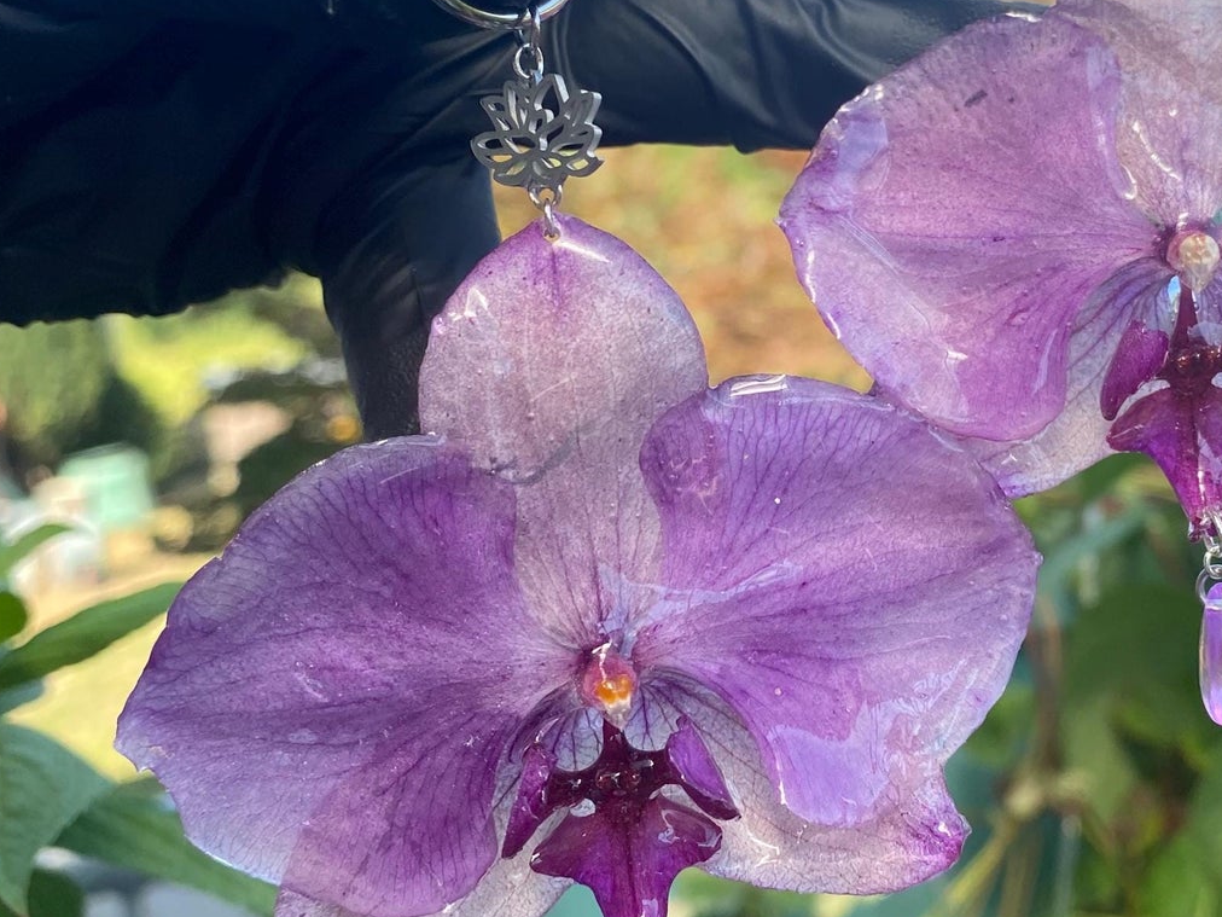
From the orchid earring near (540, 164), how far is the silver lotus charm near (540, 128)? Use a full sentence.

The actual distance between the orchid earring near (540, 164) and the silver lotus charm near (540, 128) is close to 0.5 cm.

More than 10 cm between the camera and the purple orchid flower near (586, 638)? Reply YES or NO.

YES.

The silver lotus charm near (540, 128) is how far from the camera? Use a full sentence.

Looking through the camera, the silver lotus charm near (540, 128) is about 24.7 cm away.

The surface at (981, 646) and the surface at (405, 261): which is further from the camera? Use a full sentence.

Seen from the camera, of the surface at (981, 646) and the surface at (405, 261) the further one is the surface at (405, 261).

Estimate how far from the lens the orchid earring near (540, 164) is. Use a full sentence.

The estimated depth of the orchid earring near (540, 164) from the camera is 24.4 cm.

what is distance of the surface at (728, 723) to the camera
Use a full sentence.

The depth of the surface at (728, 723) is 25.2 cm.

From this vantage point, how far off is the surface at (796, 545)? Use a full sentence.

The camera is separated from the surface at (796, 545) by 23.7 cm.

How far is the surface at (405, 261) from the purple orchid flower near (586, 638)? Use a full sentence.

The actual distance between the surface at (405, 261) and the purple orchid flower near (586, 638) is close to 8.4 cm.

